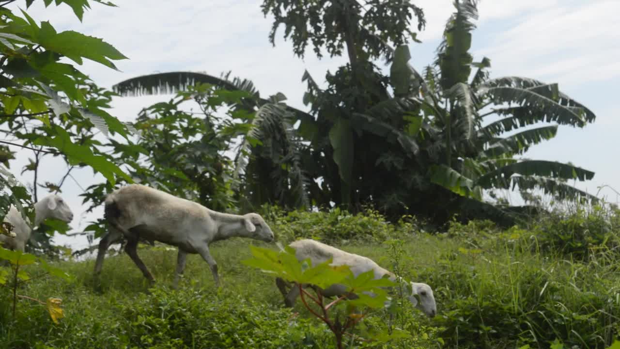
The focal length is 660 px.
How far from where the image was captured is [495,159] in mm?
17438

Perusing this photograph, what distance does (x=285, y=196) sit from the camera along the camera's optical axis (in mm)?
15781

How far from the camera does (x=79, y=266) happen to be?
763 centimetres

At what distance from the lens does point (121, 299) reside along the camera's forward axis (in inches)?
231

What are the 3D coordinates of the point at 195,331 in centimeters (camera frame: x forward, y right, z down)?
(468, -81, 111)

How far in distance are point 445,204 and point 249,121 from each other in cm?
536

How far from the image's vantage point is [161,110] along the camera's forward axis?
31.6ft

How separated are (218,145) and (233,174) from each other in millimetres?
3547

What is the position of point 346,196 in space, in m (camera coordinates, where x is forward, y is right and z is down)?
(15.91, 0.87, 0.53)

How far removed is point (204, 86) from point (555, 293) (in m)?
5.61

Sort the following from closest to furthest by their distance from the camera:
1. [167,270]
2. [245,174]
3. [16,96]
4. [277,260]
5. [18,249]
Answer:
[277,260] < [16,96] < [18,249] < [167,270] < [245,174]

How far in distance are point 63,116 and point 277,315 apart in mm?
2156

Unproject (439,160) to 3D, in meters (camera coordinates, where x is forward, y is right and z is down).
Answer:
(16.80, 3.29, -0.36)

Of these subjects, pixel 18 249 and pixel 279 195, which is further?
pixel 279 195

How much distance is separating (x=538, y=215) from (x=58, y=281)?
6755mm

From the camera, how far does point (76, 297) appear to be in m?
5.80

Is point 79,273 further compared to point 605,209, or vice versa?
point 605,209

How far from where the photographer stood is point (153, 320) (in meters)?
4.84

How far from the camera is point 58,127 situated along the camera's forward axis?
3.25m

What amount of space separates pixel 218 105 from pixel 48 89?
6579mm

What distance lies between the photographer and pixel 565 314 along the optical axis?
5.76m

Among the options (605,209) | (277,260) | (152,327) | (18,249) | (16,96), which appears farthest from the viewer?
(605,209)
